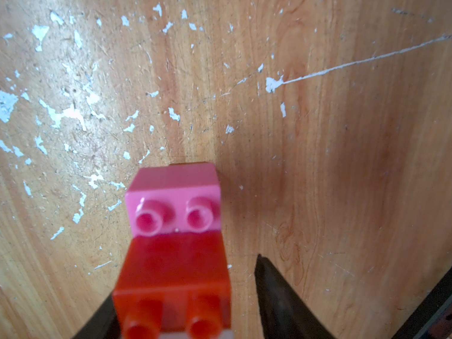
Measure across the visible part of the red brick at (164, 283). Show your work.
Real span ≈ 3.1 cm
Edges: (115, 287), (229, 278)
Span in the image = √((229 − 115)² + (287 − 278)²) = 114 px
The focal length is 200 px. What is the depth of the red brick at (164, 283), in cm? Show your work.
Distance from the camera = focal length × real span / span in the image = 200 × 3.1 / 114 = 5.4 cm
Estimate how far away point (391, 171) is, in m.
0.174
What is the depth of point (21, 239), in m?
0.186
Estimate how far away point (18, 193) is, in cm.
17.0
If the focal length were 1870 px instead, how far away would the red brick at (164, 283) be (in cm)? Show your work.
Distance from the camera = focal length × real span / span in the image = 1870 × 3.1 / 114 = 50.9 cm
